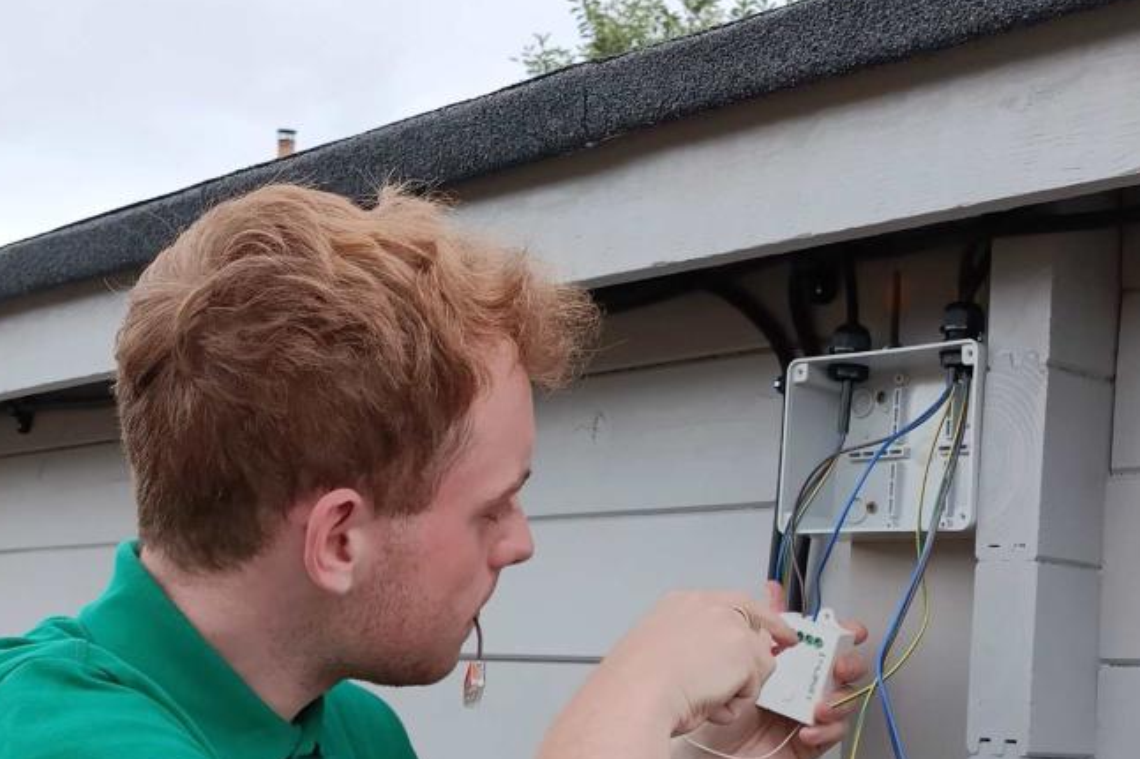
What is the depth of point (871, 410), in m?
1.69
